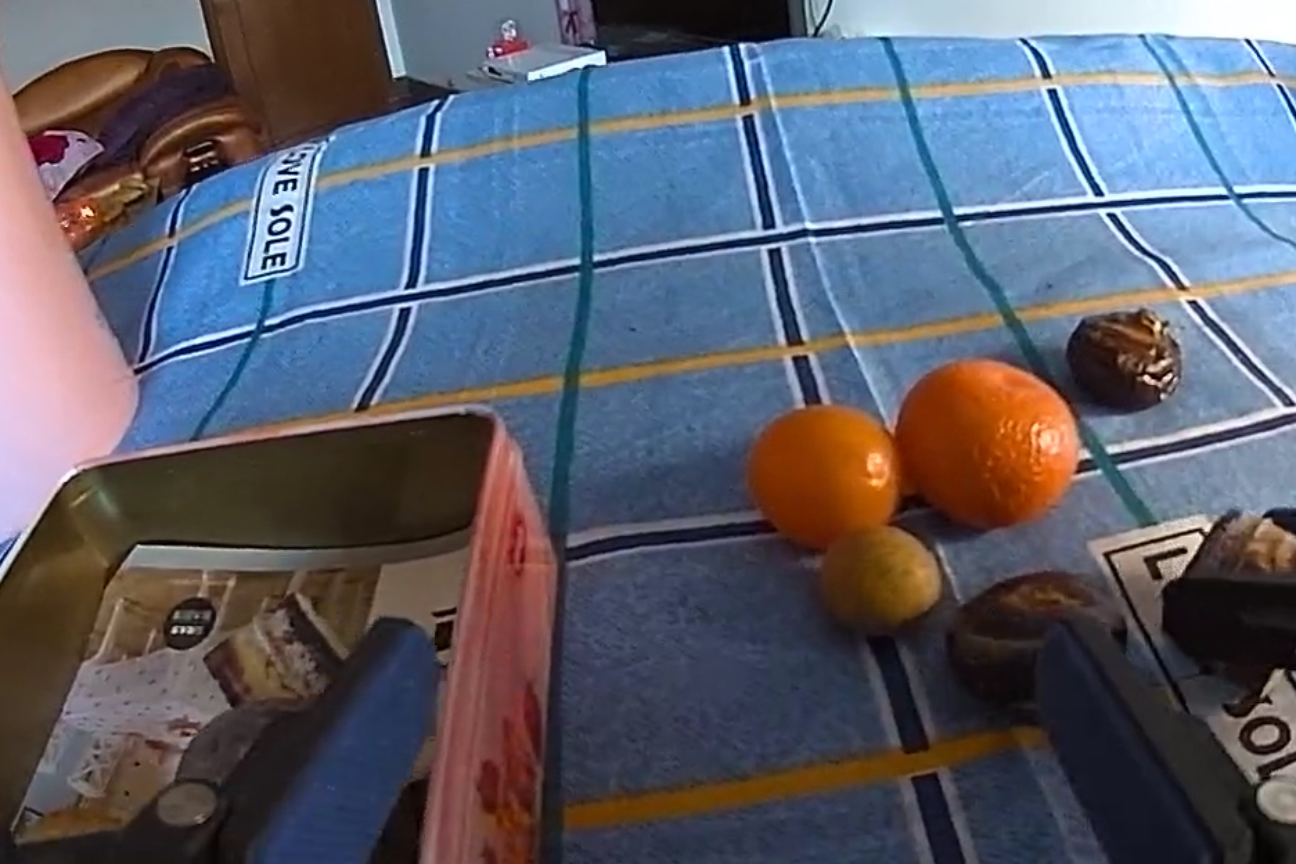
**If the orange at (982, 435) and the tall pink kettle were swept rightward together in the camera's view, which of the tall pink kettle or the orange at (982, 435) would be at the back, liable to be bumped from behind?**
the tall pink kettle

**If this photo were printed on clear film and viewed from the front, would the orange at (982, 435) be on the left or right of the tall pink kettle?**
right

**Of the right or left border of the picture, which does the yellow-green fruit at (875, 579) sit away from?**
left

